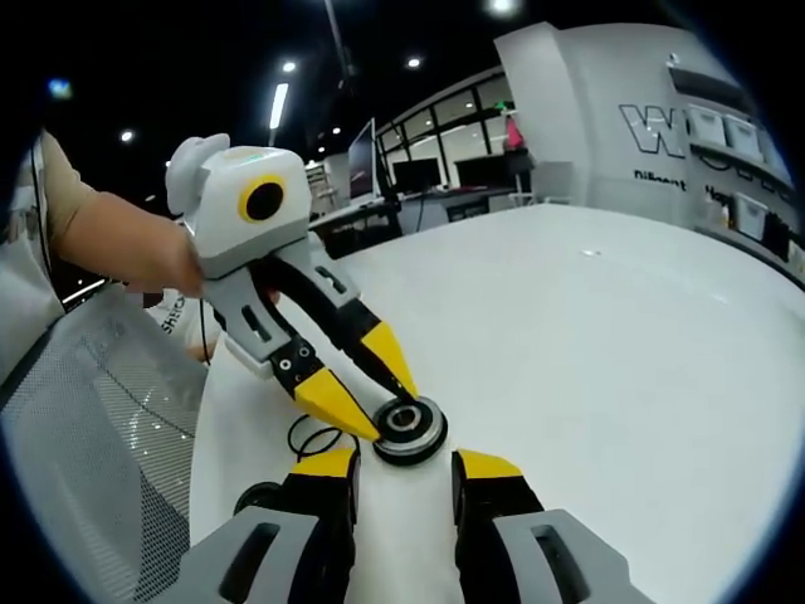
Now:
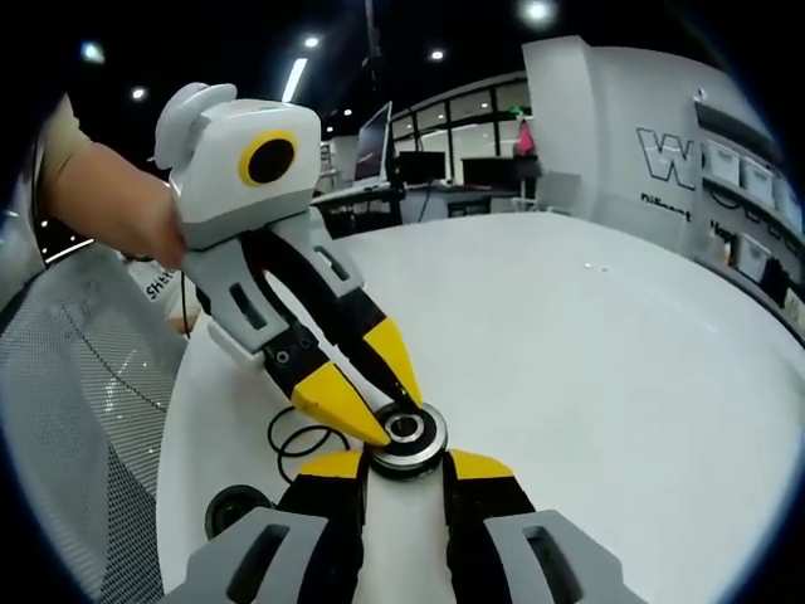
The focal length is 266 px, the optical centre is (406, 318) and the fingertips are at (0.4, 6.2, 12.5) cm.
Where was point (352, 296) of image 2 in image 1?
[350, 306]
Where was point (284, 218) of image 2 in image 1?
[285, 245]
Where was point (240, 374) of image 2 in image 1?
[260, 385]
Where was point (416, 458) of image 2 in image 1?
[415, 443]
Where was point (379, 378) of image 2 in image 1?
[379, 375]
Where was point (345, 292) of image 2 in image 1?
[343, 303]
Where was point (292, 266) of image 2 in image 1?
[298, 285]
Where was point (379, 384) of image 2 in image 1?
[381, 381]
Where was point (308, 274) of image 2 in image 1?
[312, 291]
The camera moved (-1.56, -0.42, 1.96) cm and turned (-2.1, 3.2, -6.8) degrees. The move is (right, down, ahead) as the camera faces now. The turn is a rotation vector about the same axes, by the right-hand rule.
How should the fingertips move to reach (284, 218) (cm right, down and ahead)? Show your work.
Same point in image 1: (285, 245)
Lens distortion: too large to triangulate
Estimated depth ≈ 13.1 cm
Right of the camera ≈ -6.8 cm
Down from the camera ≈ -5.6 cm
Offset = (right, down, depth) - fingertips = (-6.8, -5.6, 13.1) - (0.4, 6.2, 12.5) = (-7.2, -11.8, 0.6) cm
If I closed now, would that point be between the fingertips? no
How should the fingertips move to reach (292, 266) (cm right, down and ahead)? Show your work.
Same point in image 1: (298, 285)
Lens distortion: small
Corrected for the turn = (298, 285) rotated by (2.1, -3.2, 6.8) degrees = (285, 260)
Parallax in x = 285 - 292 = -7 px, too small to triangulate
Estimated depth ≈ 13.7 cm
Right of the camera ≈ -6.3 cm
Down from the camera ≈ -2.9 cm
Offset = (right, down, depth) - fingertips = (-6.3, -2.9, 13.7) - (0.4, 6.2, 12.5) = (-6.7, -9.1, 1.2) cm
If I closed now, would that point be between the fingertips? no
